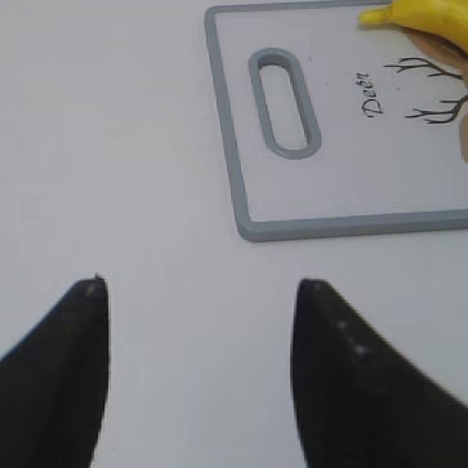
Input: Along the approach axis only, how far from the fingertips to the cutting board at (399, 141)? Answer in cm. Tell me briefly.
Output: 31.6cm in the pointing direction.
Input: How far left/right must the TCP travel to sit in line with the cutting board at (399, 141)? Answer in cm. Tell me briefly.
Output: Estimate: 14.1cm to the right.
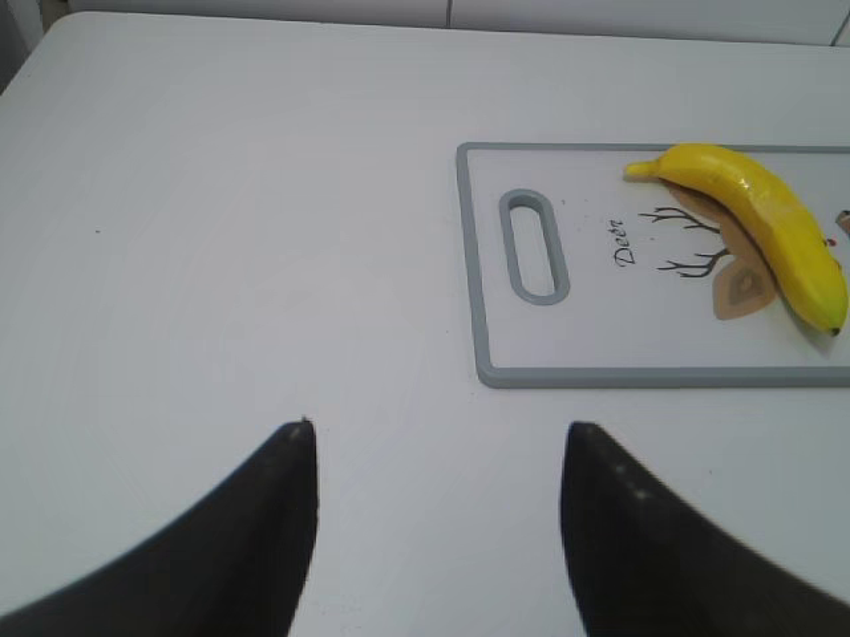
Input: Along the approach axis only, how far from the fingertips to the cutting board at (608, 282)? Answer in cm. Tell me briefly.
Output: 31.8cm in the pointing direction.
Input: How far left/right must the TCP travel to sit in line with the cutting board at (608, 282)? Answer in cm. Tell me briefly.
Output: Estimate: 11.8cm to the right.
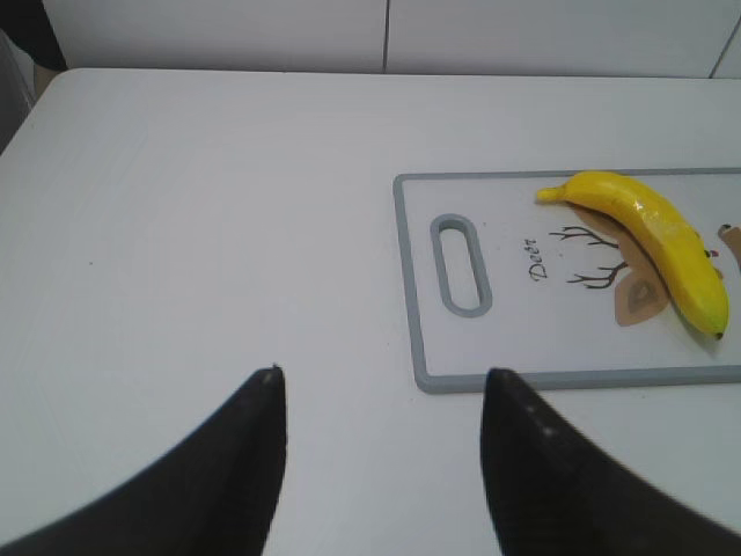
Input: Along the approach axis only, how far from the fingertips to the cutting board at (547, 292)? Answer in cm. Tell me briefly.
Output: 31.7cm in the pointing direction.
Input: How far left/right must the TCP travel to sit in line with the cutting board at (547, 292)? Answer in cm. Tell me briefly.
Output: Estimate: 13.5cm to the right.
